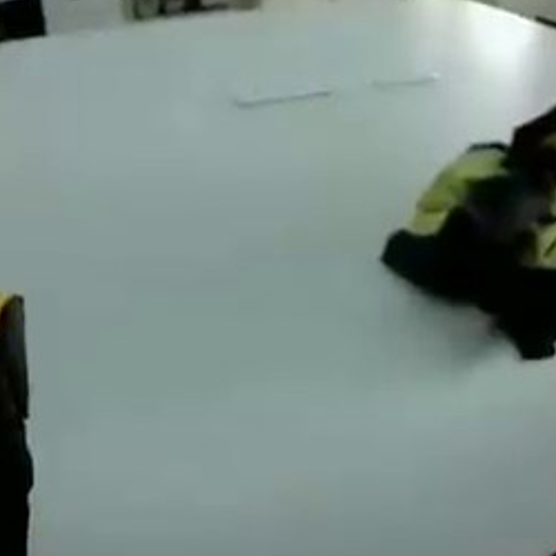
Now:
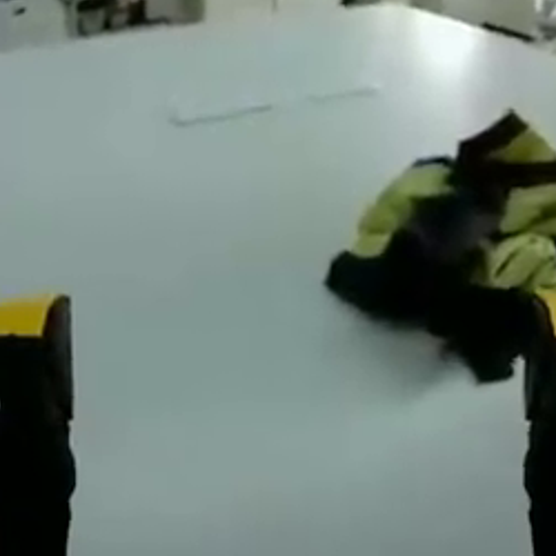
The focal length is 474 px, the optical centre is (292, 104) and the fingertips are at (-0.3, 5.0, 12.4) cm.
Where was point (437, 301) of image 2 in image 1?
[487, 282]
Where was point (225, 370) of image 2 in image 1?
[280, 342]
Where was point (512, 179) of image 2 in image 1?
out of view
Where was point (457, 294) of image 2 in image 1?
[507, 275]
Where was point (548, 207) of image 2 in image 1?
out of view
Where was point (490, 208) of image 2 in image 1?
[541, 191]
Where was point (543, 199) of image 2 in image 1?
out of view
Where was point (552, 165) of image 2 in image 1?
out of view
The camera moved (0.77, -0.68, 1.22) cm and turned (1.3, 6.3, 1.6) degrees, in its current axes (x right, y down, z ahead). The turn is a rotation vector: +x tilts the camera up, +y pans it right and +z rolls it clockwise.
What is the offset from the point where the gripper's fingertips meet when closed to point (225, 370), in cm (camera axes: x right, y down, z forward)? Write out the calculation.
In image 1: (280, 342)
Lens distortion: too large to triangulate
Estimated depth ≈ 25.0 cm
Right of the camera ≈ -4.0 cm
Down from the camera ≈ 15.9 cm
Offset = (right, down, depth) - fingertips = (-4.0, 15.9, 25.0) - (-0.3, 5.0, 12.4) = (-3.7, 10.9, 12.6) cm
Would the fingertips close on that exact spot? no
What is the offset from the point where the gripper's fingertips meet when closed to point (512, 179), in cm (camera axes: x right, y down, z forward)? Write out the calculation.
In image 1: out of view, so can't triangulate
Estimated depth ≈ 30.3 cm
Right of the camera ≈ 15.4 cm
Down from the camera ≈ 5.2 cm
Offset = (right, down, depth) - fingertips = (15.4, 5.2, 30.3) - (-0.3, 5.0, 12.4) = (15.7, 0.2, 17.9) cm
Would the fingertips close on that exact spot? no
